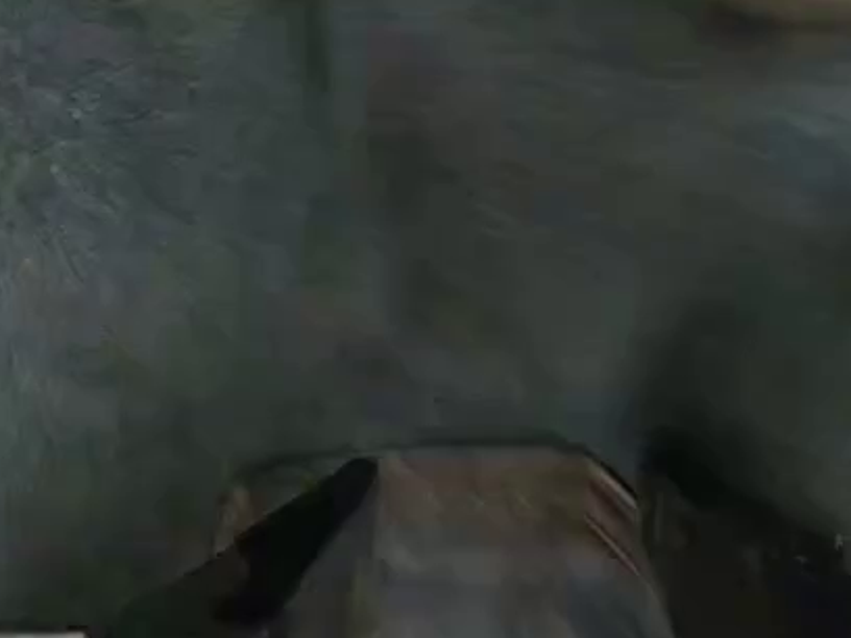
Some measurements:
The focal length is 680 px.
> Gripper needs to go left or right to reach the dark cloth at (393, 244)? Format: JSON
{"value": "left"}
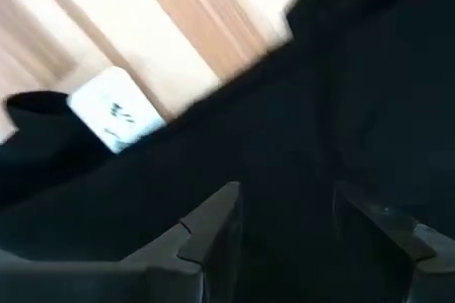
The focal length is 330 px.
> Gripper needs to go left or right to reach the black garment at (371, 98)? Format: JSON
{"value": "right"}
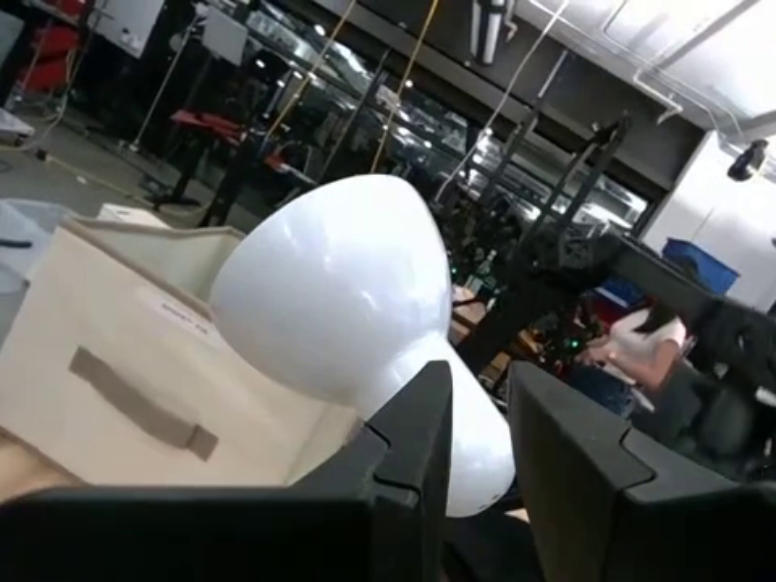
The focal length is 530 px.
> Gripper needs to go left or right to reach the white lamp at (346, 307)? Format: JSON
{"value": "left"}
